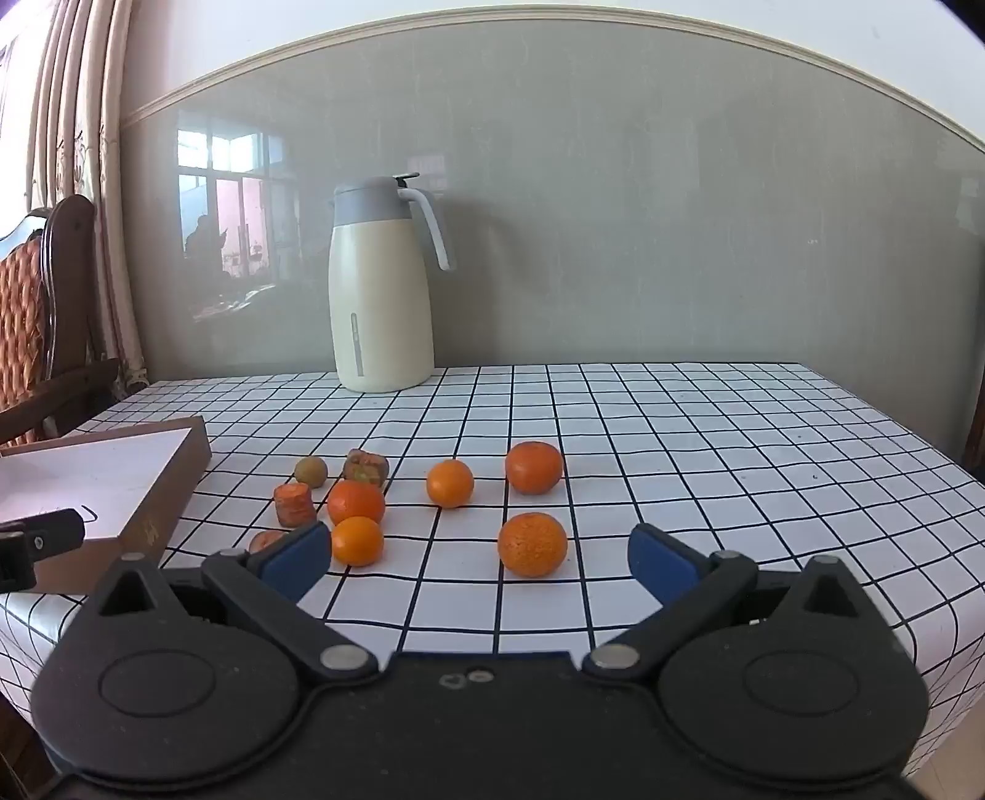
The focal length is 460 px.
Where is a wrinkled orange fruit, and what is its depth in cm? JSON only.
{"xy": [531, 543], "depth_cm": 24.5}
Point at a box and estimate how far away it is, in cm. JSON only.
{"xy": [131, 482], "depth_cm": 36.0}
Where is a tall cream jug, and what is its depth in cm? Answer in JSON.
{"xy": [377, 282], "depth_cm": 53.1}
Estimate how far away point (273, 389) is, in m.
0.623
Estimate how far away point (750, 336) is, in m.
0.641
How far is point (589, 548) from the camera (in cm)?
27.8
